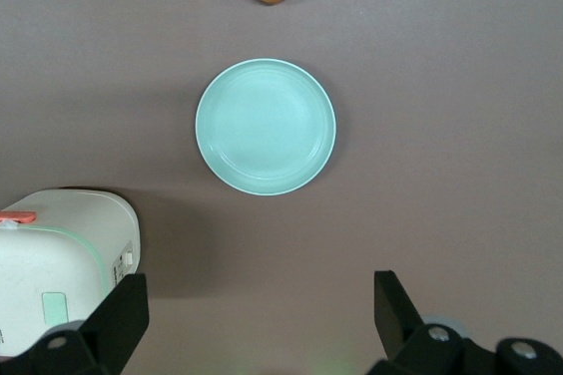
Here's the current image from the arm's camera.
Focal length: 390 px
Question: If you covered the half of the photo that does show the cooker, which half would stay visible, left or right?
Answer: Right

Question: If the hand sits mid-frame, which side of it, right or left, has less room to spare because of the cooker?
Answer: Left

